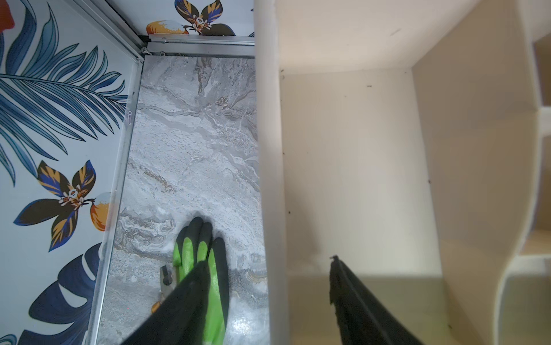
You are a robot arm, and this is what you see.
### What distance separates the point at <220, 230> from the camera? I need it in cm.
Approximately 33.7 centimetres

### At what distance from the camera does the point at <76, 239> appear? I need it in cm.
Approximately 33.7 centimetres

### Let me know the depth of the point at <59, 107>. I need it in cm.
Approximately 30.2 centimetres

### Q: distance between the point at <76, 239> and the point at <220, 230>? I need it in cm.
Approximately 25.3 centimetres

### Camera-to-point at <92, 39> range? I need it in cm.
Approximately 34.0 centimetres

